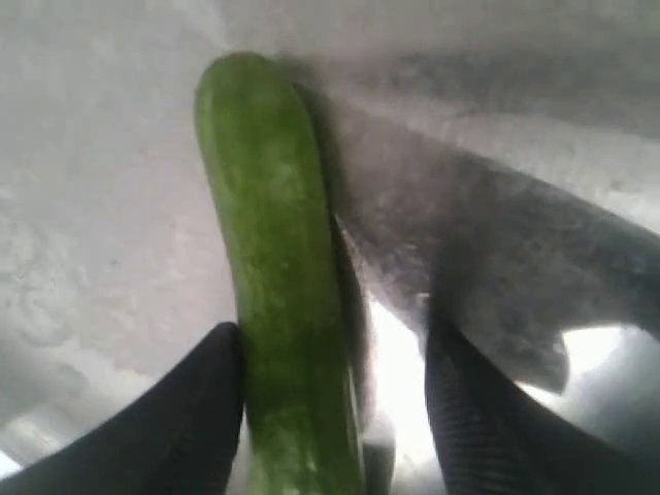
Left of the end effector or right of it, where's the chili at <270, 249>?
Left
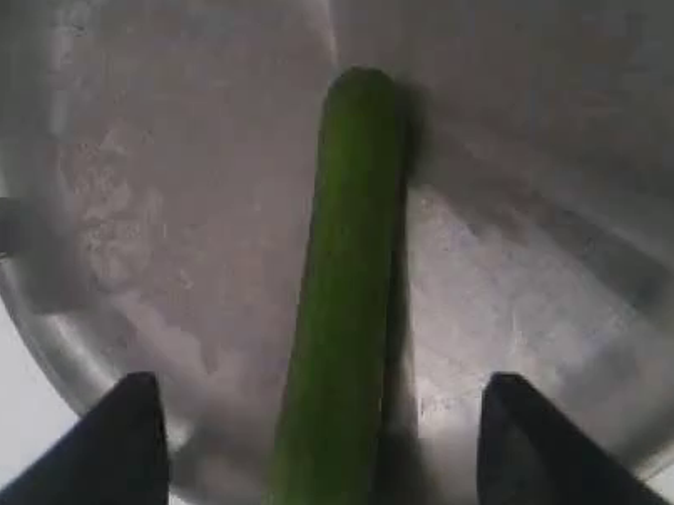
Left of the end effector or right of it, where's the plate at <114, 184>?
Left
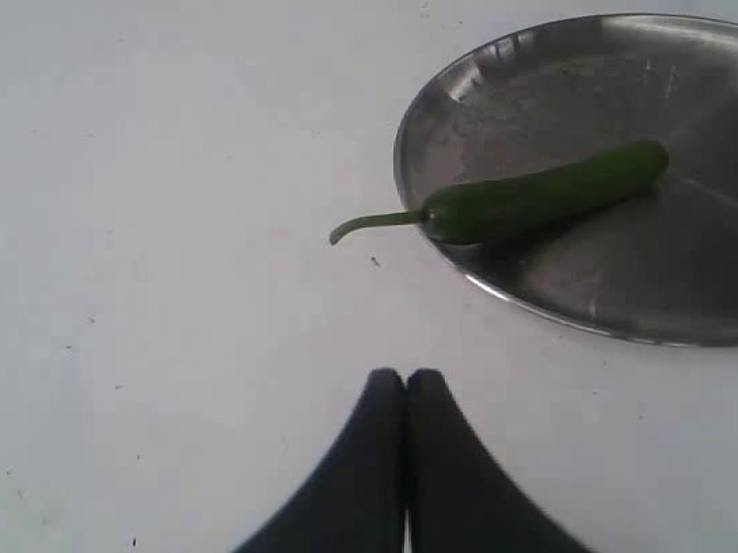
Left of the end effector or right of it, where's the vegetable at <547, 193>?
Right
